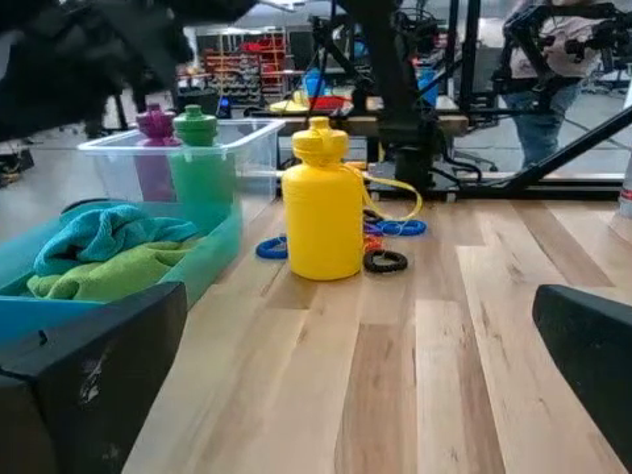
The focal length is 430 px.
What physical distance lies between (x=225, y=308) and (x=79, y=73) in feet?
0.905

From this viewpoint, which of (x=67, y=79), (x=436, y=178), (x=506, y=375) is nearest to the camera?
(x=67, y=79)

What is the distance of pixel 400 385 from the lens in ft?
1.120

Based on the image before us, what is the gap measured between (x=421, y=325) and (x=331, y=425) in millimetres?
149

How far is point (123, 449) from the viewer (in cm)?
7.2

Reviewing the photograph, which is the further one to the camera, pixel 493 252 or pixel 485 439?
pixel 493 252

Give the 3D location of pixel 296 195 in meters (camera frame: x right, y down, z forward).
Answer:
(-0.021, -0.045, 0.460)

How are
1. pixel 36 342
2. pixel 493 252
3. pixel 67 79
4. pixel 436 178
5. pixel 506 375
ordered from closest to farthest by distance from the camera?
1. pixel 36 342
2. pixel 67 79
3. pixel 506 375
4. pixel 493 252
5. pixel 436 178

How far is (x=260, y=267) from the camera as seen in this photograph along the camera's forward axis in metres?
0.539

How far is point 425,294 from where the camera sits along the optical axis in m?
0.466

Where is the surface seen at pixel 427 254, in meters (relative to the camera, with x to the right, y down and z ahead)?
(0.145, 0.023, 0.556)

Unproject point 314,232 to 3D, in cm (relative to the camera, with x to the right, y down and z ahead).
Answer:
(-0.2, -0.5, 47.2)

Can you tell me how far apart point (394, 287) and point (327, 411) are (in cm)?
19.3

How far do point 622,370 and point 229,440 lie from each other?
0.283m

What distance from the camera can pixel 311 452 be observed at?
28.8 centimetres

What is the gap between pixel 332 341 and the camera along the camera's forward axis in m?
0.397

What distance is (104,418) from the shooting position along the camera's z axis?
66 millimetres

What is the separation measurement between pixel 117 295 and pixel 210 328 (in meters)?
0.092

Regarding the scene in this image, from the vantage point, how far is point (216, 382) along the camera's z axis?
35.4cm

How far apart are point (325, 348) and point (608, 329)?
331 mm

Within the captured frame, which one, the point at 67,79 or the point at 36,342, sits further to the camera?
the point at 67,79

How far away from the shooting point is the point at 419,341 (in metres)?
0.392

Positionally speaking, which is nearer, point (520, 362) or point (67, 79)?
point (67, 79)
